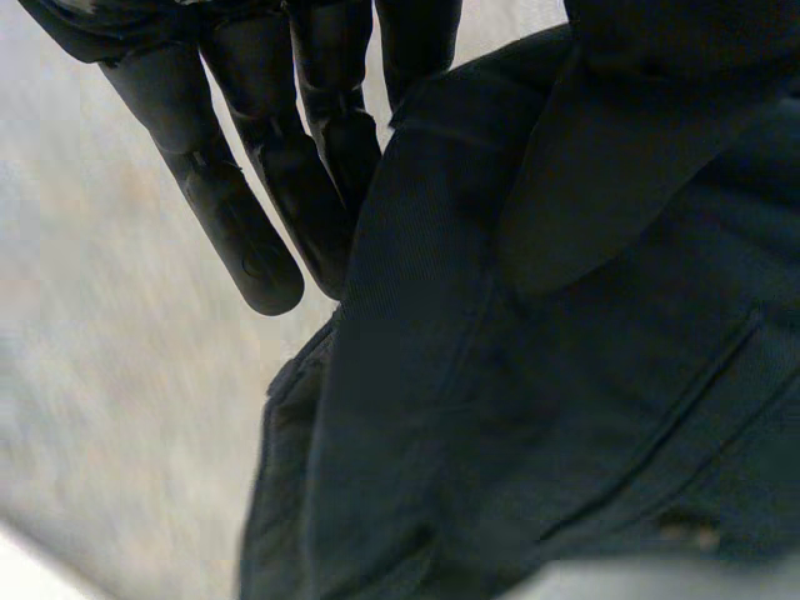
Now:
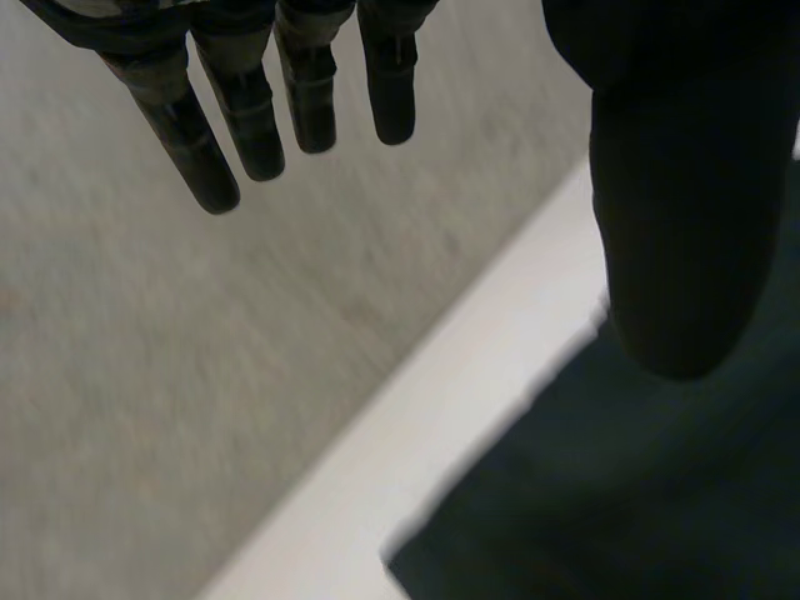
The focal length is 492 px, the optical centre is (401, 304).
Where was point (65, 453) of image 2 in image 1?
[189, 354]
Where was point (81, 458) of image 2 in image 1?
[205, 360]
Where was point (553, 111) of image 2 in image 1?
out of view
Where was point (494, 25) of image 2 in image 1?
out of view
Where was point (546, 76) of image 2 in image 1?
out of view
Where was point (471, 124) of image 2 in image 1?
out of view
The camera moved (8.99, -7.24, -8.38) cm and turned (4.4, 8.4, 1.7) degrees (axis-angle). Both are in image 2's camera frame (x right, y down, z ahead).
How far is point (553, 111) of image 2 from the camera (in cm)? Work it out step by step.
Match in image 1: out of view, so can't triangulate
Depth by eye ~ 84.2 cm
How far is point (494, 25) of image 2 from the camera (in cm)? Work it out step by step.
Match in image 1: out of view, so can't triangulate
Depth by eye ~ 79.9 cm
